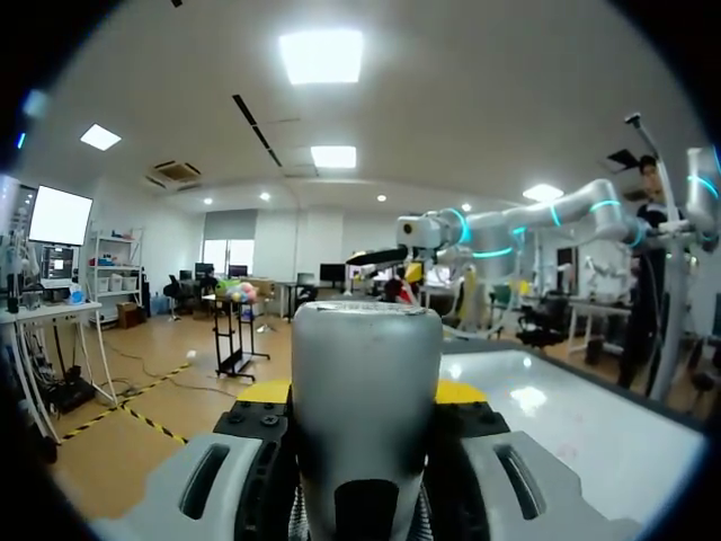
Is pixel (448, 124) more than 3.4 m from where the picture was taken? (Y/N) N
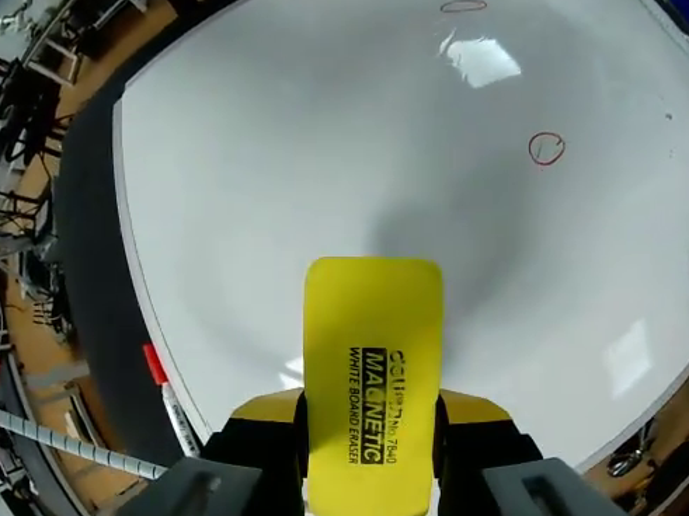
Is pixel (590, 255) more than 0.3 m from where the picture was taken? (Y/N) N
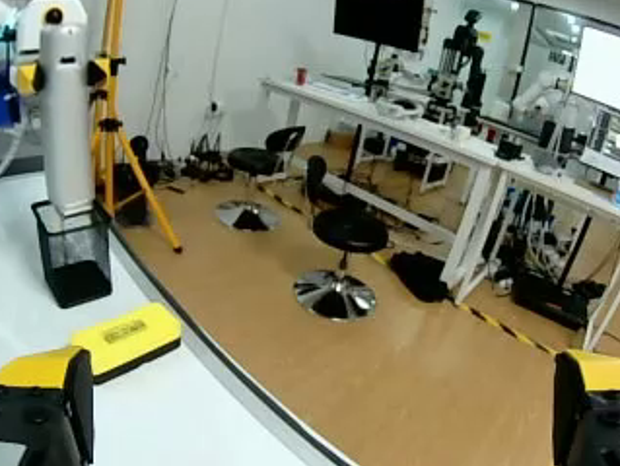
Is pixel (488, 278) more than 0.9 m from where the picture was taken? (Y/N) Y
